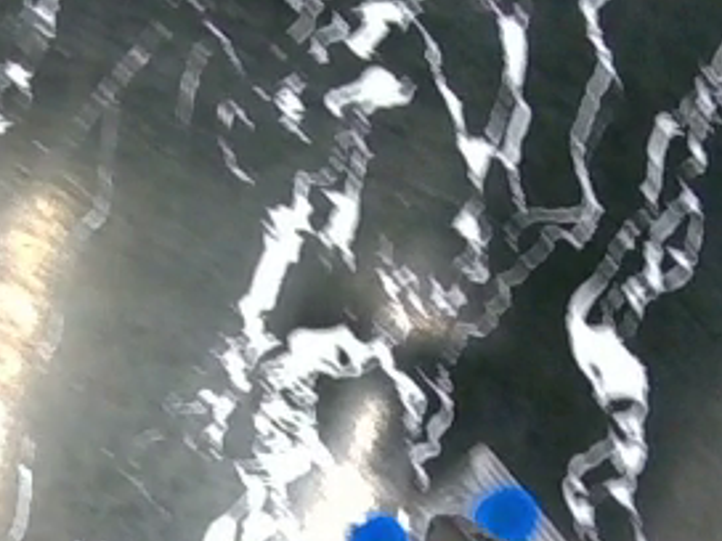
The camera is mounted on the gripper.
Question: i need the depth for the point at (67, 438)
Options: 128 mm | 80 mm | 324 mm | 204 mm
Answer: 324 mm

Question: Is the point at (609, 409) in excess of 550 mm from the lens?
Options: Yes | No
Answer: No

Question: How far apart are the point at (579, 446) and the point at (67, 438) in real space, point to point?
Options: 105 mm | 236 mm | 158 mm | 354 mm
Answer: 158 mm

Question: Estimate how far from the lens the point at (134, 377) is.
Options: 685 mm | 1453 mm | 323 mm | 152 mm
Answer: 323 mm

